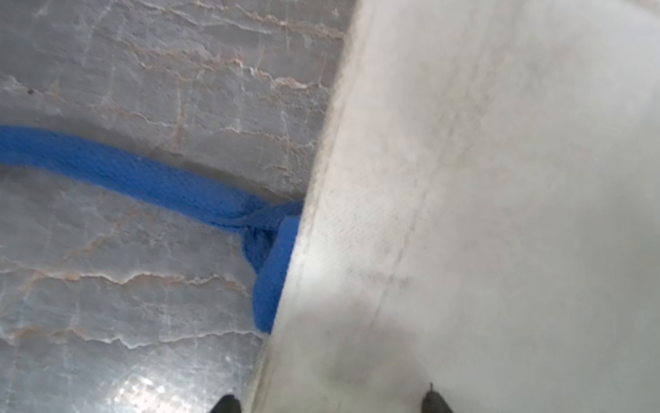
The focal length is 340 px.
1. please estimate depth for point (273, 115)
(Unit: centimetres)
Approx. 13.0 cm.
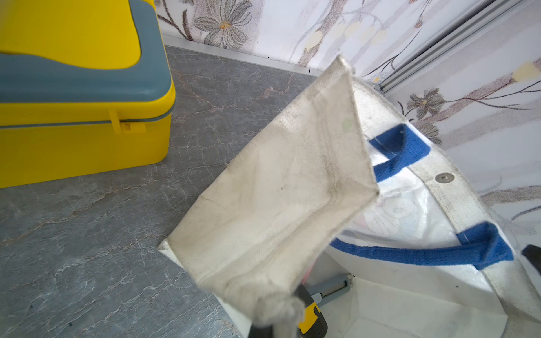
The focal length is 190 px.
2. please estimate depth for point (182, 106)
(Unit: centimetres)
Approx. 27.1 cm.
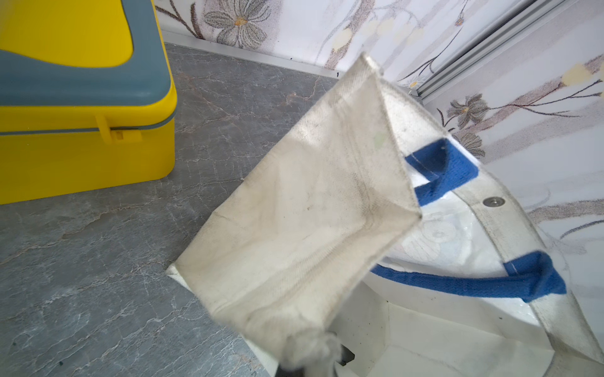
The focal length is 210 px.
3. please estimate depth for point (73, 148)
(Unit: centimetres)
Approx. 14.3 cm.
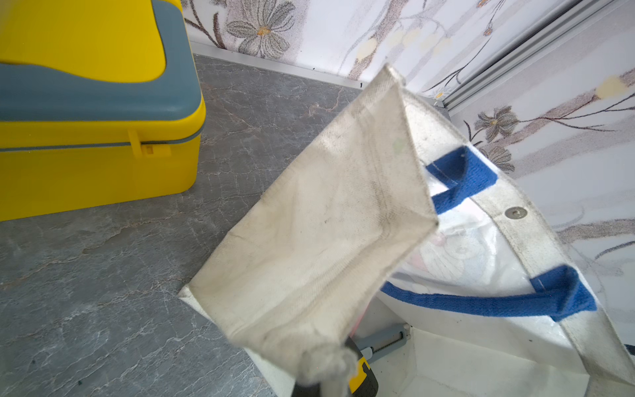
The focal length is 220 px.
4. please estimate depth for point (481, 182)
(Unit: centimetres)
Approx. 12.0 cm.
